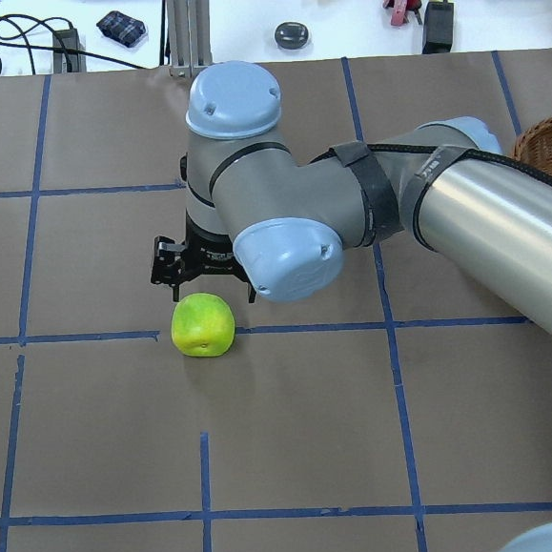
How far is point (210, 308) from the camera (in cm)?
81.2
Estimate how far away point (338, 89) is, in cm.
104.1
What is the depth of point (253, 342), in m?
0.874
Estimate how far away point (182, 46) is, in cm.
101.4
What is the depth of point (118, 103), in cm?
105.5
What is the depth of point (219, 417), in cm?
83.2
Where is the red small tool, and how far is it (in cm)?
(398, 10), 120.3 cm
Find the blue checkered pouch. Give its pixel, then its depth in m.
(128, 30), 1.208 m
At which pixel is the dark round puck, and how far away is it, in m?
(291, 34), 1.178 m
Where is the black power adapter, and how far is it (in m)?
(439, 16), 1.176 m
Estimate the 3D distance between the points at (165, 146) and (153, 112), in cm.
6.7
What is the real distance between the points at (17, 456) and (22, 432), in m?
0.030
